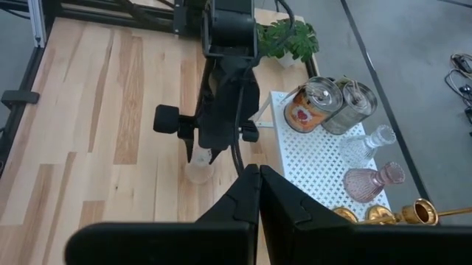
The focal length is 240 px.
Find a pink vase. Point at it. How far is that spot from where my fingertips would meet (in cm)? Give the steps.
Where the fingertips would meet: pixel (259, 173), depth ≈ 10.9 cm
Pink vase: pixel (366, 180), depth ≈ 44.1 cm
Forward = object depth - fingertip depth = 44.1 - 10.9 = 33.2 cm
Right of the fingertips ≈ 23.0 cm
Down from the fingertips ≈ 7.0 cm
Straight-line distance = √(forward² + right² + down²) = √(33.2² + 23.0² + 7.0²) = 41.0 cm
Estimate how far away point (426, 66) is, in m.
2.75
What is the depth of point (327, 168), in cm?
47.5
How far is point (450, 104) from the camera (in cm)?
251.0
